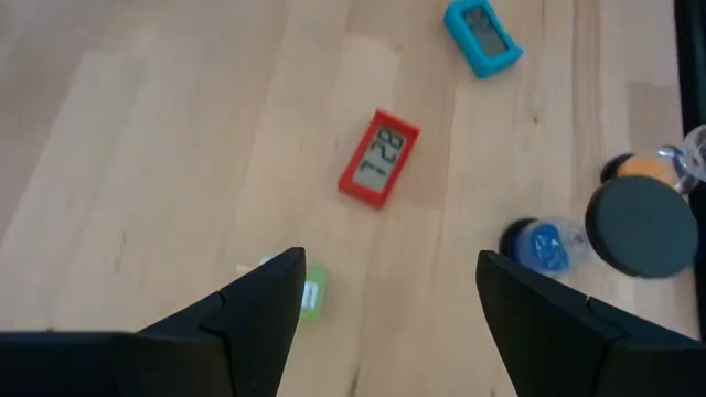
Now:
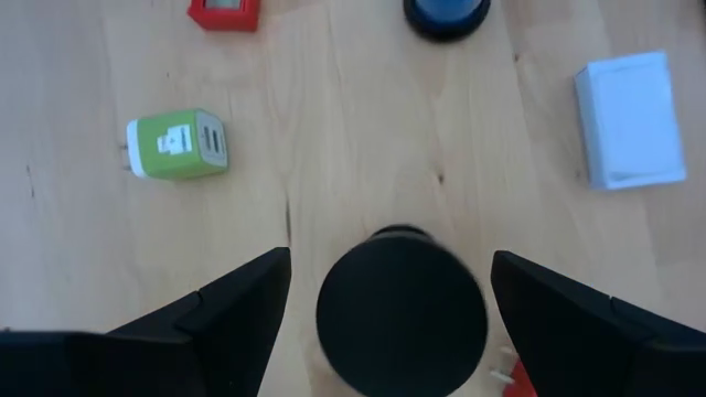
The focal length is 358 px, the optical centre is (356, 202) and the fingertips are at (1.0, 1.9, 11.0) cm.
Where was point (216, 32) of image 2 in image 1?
[349, 197]
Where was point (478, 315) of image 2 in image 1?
out of view
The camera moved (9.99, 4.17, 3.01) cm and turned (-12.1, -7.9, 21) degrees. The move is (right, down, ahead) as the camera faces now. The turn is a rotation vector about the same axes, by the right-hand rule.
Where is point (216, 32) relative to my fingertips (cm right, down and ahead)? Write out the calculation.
Same point in image 1: (349, 197)
Lens distortion: small
Without the rotation = (349, 197) rotated by (12.1, 7.9, -21) degrees = (383, 115)
Disparity in x = 383 - 216 = 167 px
Pixels from centre = 383 - 356 = 27 px
Depth = (focal length * move right - pixels from centre * move ahead) / disparity = (358 * 9.99 - 27 * 3.01) / 167 = (3576.42 - 81.27) / 167 = 3495.15 / 167 = 20.9 cm
Right of the camera: about -8.3 cm
Down from the camera: about -10.1 cm
From the fingertips = (right, down, depth) - fingertips = (-8.3, -10.1, 20.9) - (1.0, 1.9, 11.0) = (-9.3, -12.0, 9.9) cm
Is that point where the fingertips would close? no
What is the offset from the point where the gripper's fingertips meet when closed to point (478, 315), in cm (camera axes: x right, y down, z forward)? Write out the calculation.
Same point in image 1: out of view, so can't triangulate
Estimated depth: about 9.8 cm
Right of the camera = (x - centre x) * depth / focal length = (478 - 356) * 9.8 / 358 = 3.3 cm
Down from the camera = (y - centre y) * depth / focal length = (315 - 202) * 9.8 / 358 = 3.1 cm
From the fingertips = (right, down, depth) - fingertips = (3.3, 3.1, 9.8) - (1.0, 1.9, 11.0) = (2.3, 1.2, -1.2) cm
Is that point where the fingertips would close? maybe
